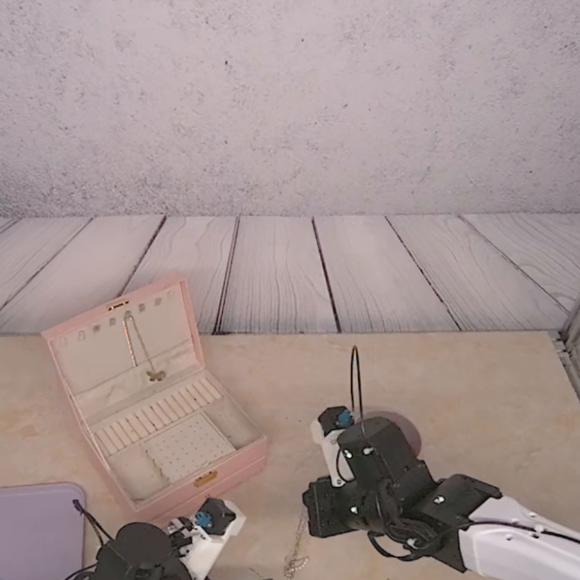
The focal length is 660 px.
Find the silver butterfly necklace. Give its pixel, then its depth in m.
(129, 319), 0.978 m
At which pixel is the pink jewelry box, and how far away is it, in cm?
(158, 428), 101.8 cm
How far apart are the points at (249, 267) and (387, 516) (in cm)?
61.8
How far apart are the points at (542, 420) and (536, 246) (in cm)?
29.7
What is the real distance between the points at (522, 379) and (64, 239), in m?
0.84
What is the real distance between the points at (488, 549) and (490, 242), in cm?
70.7
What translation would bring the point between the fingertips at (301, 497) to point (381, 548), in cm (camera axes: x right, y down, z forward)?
7.7, 3.6, -12.0
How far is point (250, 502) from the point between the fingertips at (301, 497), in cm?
15.7
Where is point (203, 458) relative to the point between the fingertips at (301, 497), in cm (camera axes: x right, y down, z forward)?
-13.3, -3.9, 10.9
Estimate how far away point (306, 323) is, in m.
1.26
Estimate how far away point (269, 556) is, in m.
0.95
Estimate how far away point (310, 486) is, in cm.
75.7
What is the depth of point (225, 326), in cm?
126.3
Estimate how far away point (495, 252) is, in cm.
113.7
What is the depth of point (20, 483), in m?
1.03
